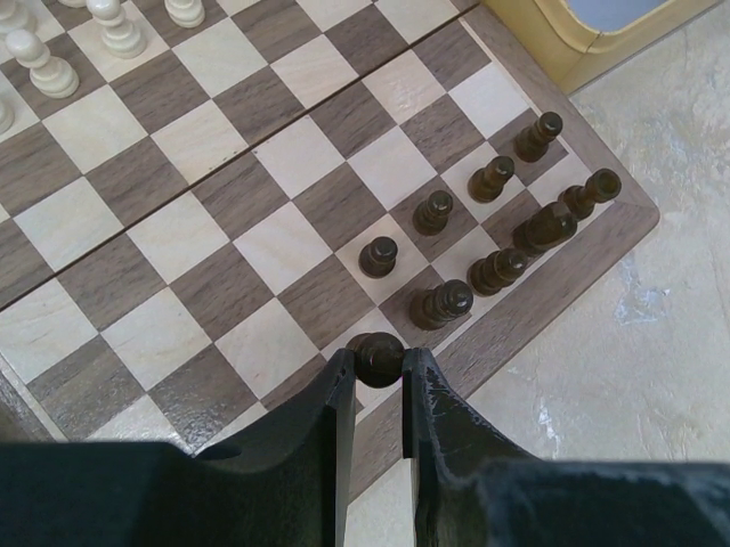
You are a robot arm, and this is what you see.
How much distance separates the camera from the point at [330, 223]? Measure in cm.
Estimated at 21.7 cm.
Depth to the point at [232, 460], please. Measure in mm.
Looks like 69 mm.
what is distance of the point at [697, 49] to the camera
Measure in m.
The point at [697, 49] sits about 0.284 m away.
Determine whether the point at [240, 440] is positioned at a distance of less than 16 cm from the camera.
yes
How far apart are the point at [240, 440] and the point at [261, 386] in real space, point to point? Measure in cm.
Estimated: 12.4 cm.
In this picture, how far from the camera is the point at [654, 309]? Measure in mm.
The point at [654, 309] sits about 249 mm away.
